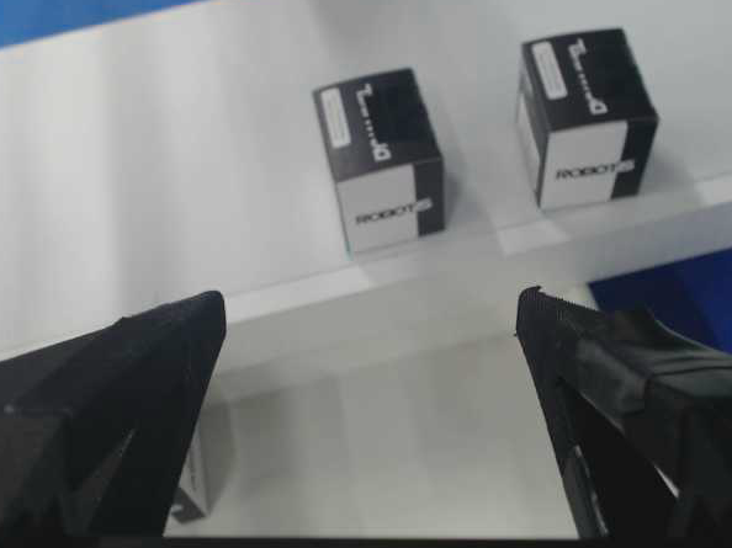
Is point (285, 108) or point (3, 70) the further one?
point (3, 70)

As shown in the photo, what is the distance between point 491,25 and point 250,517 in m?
0.30

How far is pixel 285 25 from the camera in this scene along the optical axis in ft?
1.55

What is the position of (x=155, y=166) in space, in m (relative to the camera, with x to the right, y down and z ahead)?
(-0.111, -0.057, 0.423)

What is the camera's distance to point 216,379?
16.08 inches

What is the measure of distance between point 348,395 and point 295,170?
122 millimetres

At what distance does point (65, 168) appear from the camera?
0.43 meters

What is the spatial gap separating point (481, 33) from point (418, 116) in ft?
0.42

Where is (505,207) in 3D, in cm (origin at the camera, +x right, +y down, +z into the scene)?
(6.7, -3.2, 38.5)

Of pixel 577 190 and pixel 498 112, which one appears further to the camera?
pixel 498 112

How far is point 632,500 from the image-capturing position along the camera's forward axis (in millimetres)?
122

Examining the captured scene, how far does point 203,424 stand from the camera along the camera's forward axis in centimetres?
42.3

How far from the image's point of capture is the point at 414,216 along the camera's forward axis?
365mm

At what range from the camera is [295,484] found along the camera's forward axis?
401 mm

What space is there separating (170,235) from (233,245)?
0.03m

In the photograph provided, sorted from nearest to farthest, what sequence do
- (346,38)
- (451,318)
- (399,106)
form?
1. (399,106)
2. (451,318)
3. (346,38)

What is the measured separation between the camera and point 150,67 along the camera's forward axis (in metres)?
0.47

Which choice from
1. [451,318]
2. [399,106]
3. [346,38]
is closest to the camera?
[399,106]

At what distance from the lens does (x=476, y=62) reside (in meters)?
0.44

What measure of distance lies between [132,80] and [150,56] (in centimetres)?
2.1

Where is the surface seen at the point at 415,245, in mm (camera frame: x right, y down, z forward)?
(24, -13, 379)

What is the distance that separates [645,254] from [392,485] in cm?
17.2

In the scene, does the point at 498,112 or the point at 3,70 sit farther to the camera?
the point at 3,70
